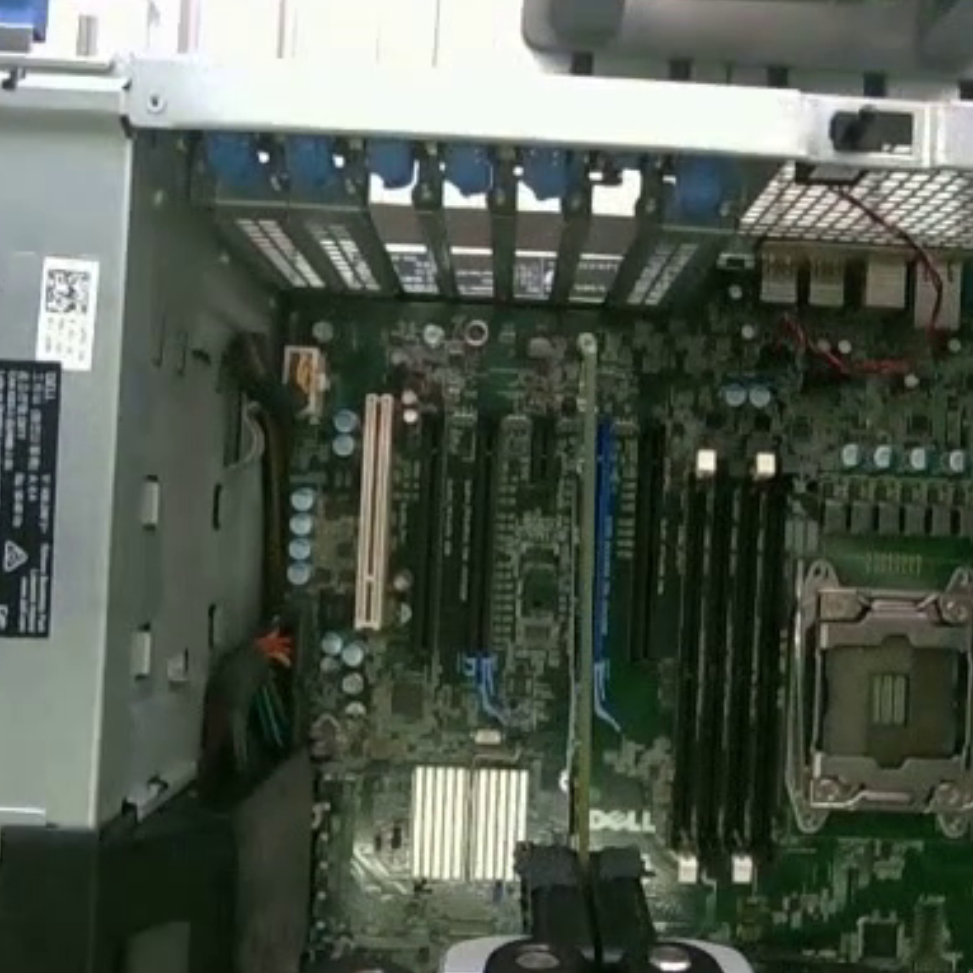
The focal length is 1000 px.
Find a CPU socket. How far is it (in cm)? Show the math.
Location: (892, 725)
Endpoints: (887, 812), (895, 591)
Span in pixels = sqrt((895 - 887)**2 + (812 - 591)**2) = 221 px
Real span ~ 8.4 cm
Depth = focal length * real span / span in pixels = 1000 * 8.4 / 221 = 38.0 cm
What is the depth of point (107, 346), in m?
0.233
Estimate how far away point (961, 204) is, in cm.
30.4
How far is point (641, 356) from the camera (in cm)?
38.4
